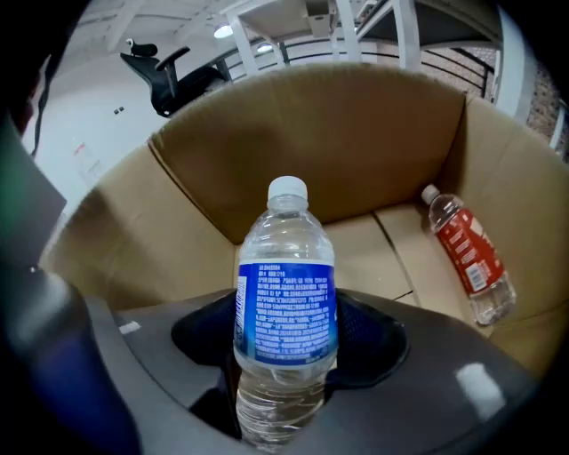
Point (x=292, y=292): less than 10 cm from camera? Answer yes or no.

Yes.

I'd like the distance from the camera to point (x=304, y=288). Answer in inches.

The camera is 2.5 in from point (x=304, y=288).

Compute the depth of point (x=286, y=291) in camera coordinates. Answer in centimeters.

Looks like 6.4 cm.

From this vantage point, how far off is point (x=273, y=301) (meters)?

Close to 0.064 m.

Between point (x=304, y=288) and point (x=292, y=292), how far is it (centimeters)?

Just about 0.6 cm.

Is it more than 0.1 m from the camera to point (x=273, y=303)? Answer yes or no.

No.

